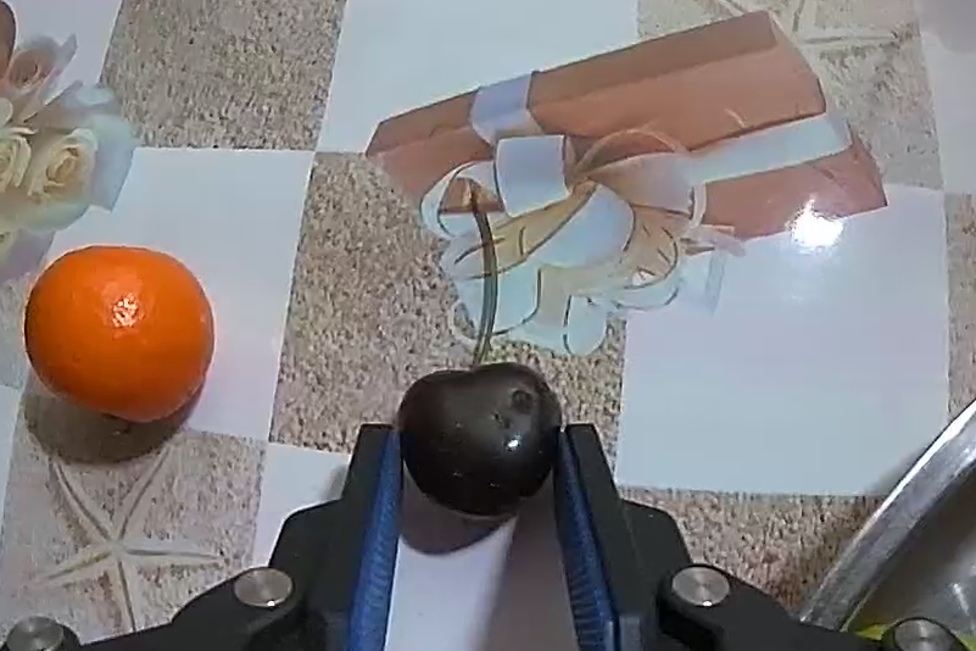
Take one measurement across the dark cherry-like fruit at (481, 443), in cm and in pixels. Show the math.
True span ≈ 2.5 cm
Edge pixels: (474, 366), (488, 518)
Span in pixels = √((488 - 474)² + (518 - 366)²) = 153 px
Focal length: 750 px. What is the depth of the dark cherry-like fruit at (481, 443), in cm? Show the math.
Distance from the camera = focal length · true span / span in pixels = 750 · 2.5 / 153 = 12.3 cm
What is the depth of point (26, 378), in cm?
15.2
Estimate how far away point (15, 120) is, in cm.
17.5
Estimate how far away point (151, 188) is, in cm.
16.1
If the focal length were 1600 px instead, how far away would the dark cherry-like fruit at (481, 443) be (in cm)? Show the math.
Distance from the camera = focal length · true span / span in pixels = 1600 · 2.5 / 153 = 26.1 cm
